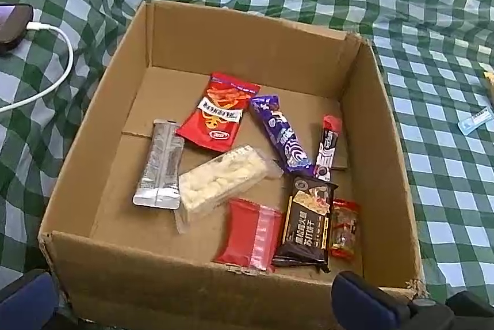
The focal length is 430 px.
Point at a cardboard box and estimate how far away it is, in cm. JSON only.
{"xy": [126, 270], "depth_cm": 29.2}
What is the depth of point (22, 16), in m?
0.39
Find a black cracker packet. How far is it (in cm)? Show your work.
Position in the image: (308, 218)
Edge pixels: (284, 219), (330, 225)
Span in pixels = sqrt((330 - 284)**2 + (225 - 219)**2) = 46 px
True span ~ 4.6 cm
Depth = focal length * true span / span in pixels = 430 * 4.6 / 46 = 43.0 cm
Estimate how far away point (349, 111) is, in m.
0.51
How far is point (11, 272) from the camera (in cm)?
33.6
